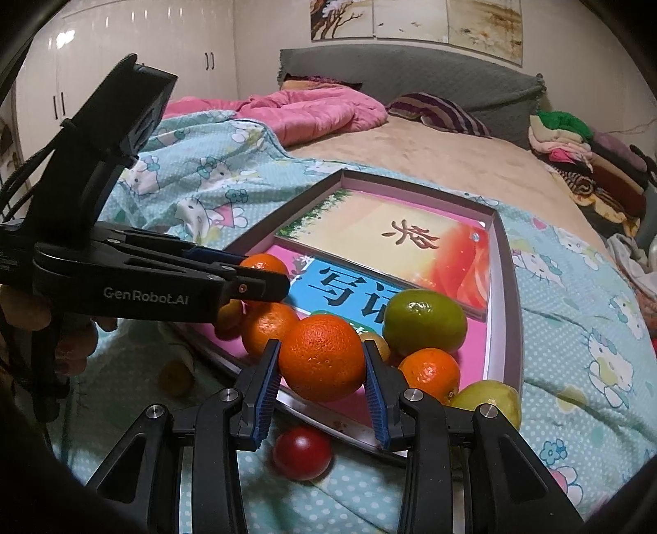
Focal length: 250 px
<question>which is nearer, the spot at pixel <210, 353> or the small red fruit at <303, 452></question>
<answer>the small red fruit at <303, 452></answer>
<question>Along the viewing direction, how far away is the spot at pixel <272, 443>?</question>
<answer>112 mm</answer>
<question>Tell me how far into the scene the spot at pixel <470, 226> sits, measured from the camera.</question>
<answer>263 mm</answer>
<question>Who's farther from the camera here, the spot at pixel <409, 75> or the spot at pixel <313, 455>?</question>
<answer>the spot at pixel <409, 75></answer>
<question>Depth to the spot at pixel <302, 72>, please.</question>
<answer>1618 mm</answer>
